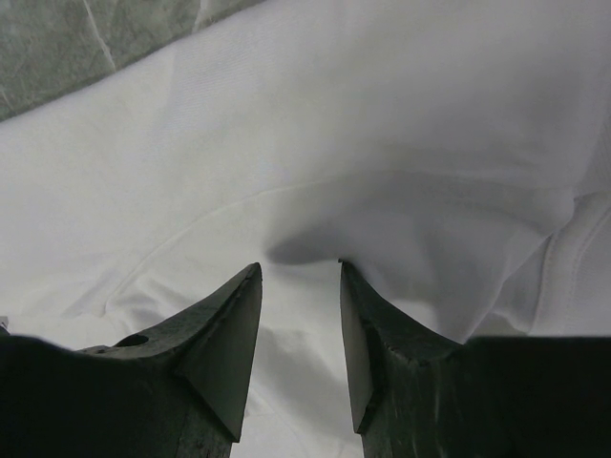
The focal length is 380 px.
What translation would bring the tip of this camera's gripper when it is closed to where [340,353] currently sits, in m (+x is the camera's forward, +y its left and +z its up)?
(0.026, -0.018, -0.041)

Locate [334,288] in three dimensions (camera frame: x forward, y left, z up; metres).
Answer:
(0.156, -0.009, -0.025)

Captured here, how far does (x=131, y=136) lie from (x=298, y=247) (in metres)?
0.080

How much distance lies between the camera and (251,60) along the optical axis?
12.0 cm

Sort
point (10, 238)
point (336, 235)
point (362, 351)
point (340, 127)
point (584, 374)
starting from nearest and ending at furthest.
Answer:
point (584, 374)
point (362, 351)
point (340, 127)
point (336, 235)
point (10, 238)

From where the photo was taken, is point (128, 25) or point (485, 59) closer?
point (485, 59)

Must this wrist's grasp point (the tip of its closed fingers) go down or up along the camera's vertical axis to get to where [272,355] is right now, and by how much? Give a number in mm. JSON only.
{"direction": "down", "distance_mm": 47}

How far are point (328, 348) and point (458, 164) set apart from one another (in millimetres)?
105

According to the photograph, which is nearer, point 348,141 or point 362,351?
point 362,351

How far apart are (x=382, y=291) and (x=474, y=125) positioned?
71 millimetres

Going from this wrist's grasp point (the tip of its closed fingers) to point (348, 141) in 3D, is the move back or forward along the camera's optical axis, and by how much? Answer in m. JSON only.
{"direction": "back", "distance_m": 0.026}

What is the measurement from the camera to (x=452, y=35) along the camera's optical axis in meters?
0.100

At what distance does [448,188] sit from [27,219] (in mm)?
214

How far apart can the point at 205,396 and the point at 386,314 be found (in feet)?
0.150

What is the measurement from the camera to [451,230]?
5.00 inches

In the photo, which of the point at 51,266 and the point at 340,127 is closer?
the point at 340,127

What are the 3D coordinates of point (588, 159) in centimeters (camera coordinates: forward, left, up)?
(10.5, -7.8, 1.9)

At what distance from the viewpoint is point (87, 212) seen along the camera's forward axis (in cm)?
18.3

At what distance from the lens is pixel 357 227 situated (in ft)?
0.454

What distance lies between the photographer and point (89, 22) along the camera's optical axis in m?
0.131

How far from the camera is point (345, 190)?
132 mm

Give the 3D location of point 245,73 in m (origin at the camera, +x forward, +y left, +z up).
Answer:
(0.122, 0.022, 0.050)

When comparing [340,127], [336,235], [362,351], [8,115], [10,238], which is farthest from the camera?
[10,238]

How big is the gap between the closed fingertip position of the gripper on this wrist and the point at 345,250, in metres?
0.020

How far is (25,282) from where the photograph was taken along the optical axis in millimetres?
234

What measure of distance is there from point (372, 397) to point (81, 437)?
0.047 metres

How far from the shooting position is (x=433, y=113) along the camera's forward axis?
0.111 meters
